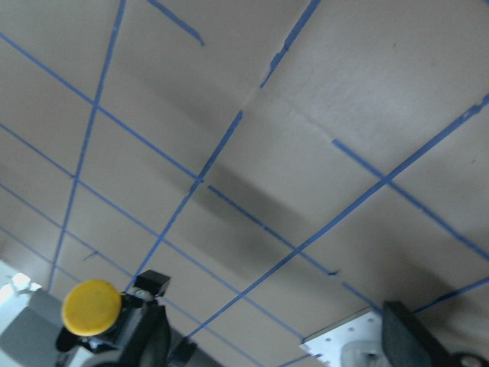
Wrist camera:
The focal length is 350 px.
Q: To grasp the yellow cap, what opening width is needed? A rough figure will do.
A: 2 inches
